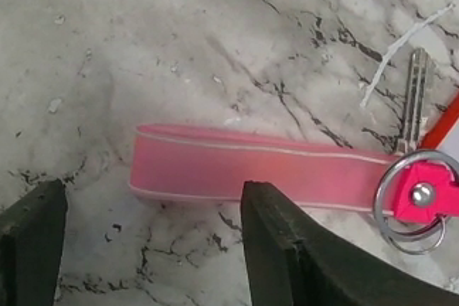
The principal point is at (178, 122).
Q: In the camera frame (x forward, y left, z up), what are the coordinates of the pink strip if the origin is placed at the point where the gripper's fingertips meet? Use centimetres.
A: (1.2, -0.8, 0.7)
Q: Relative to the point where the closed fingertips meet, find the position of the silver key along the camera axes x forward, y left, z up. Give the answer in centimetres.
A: (2.3, -8.2, 3.6)
